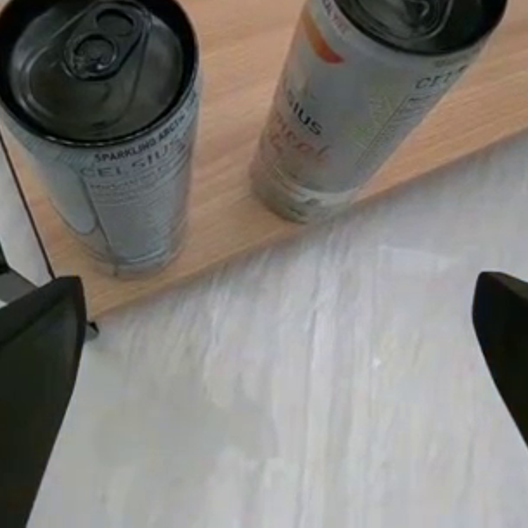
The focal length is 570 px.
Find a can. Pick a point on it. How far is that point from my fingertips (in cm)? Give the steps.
Where the fingertips would meet: at (281, 316), depth ≈ 10.9 cm
Can: at (404, 11), depth ≈ 16.2 cm
Ahead = object depth − fingertip depth = 16.2 − 10.9 = 5.3 cm
Right of the fingertips ≈ 4.0 cm
Down from the fingertips ≈ -7.8 cm
Total distance = √(ahead² + right² + down²) = √(5.3² + 4.0² + (-7.8)²) = 10.2 cm
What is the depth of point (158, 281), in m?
0.29
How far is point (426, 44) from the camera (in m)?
0.16
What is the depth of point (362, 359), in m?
0.32
